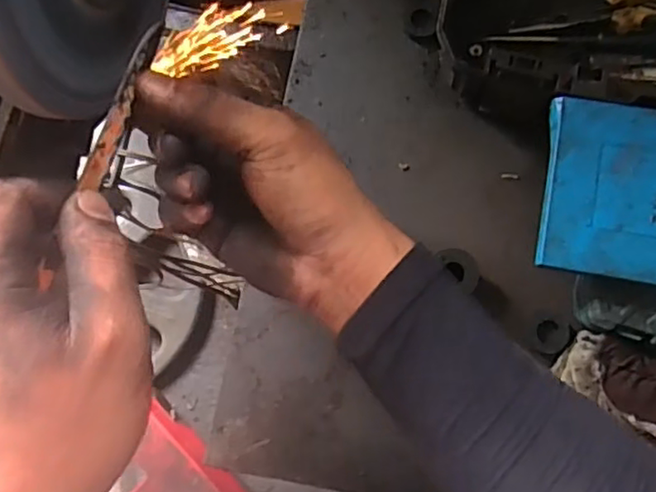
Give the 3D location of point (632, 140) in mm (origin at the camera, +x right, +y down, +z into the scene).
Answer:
(259, -90, 517)

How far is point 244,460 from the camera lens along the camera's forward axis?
617 millimetres

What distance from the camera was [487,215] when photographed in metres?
0.616

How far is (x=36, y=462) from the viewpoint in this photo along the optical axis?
0.230 meters

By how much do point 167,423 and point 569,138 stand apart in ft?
3.269

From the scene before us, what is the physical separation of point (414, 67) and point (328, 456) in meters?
0.397

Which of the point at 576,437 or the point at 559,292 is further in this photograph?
the point at 559,292

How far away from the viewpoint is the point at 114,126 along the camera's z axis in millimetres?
289

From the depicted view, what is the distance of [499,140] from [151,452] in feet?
3.074

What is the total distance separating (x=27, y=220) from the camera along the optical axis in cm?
25.3

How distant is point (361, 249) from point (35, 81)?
0.159 metres

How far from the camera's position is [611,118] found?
521mm

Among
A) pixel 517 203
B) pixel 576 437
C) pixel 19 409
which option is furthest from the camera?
pixel 517 203

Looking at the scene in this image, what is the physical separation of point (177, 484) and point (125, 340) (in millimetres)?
1063

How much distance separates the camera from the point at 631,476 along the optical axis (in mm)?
301

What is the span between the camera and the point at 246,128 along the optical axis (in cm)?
29.9

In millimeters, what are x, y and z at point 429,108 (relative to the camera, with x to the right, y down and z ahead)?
(104, -140, 634)

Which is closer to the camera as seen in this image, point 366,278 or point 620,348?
point 366,278

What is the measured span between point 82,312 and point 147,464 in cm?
109.8

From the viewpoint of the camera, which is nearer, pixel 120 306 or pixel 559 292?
pixel 120 306

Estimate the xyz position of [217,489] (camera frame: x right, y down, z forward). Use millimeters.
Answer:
(-200, 448, 1203)

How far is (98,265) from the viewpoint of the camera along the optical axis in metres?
0.250

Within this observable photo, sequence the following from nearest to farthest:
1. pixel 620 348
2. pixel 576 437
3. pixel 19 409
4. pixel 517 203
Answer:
pixel 19 409 < pixel 576 437 < pixel 620 348 < pixel 517 203
